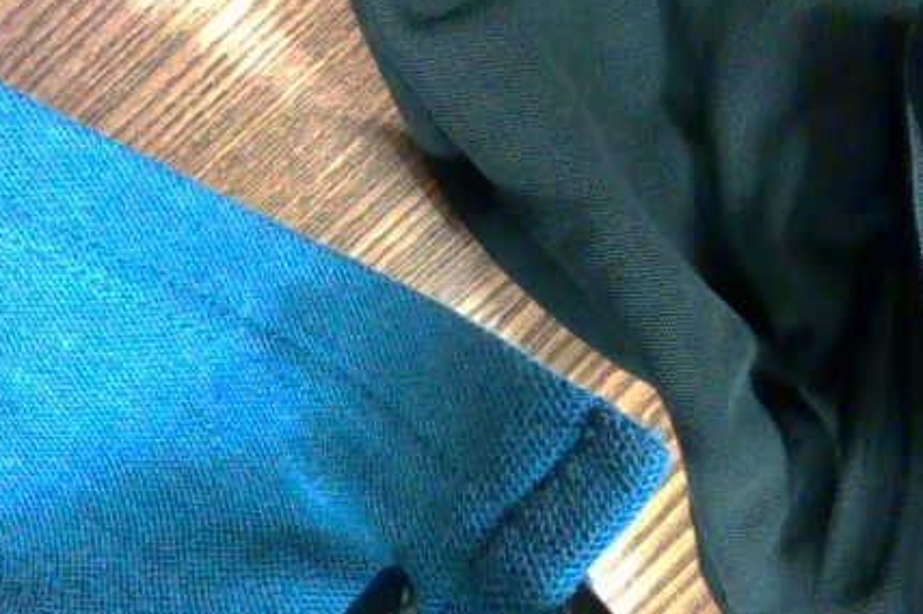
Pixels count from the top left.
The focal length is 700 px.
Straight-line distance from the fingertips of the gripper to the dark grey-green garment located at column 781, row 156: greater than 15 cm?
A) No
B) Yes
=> A) No
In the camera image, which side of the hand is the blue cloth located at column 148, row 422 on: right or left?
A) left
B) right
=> A) left
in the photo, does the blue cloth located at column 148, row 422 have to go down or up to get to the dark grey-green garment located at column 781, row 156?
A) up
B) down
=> A) up
